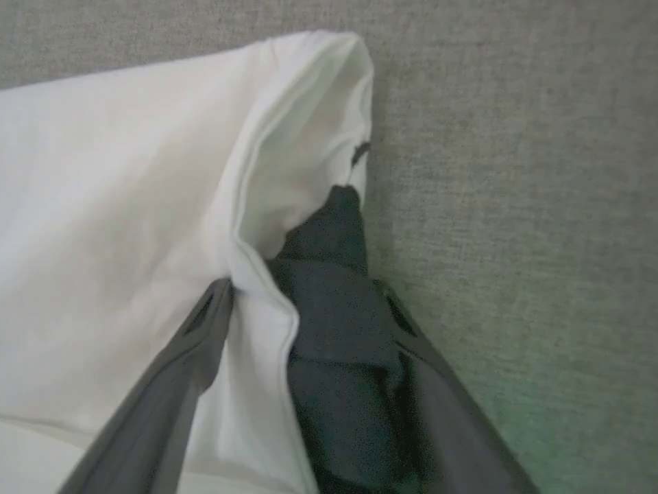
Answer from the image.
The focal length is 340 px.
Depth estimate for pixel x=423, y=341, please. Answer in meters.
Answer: 0.080 m
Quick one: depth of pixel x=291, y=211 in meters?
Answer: 0.092 m
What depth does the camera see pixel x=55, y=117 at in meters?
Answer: 0.111 m
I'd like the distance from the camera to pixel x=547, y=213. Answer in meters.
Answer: 0.087 m
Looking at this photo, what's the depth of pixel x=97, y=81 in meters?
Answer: 0.108 m
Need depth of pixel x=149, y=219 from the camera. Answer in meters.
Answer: 0.102 m
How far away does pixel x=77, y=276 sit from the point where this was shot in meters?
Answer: 0.104 m
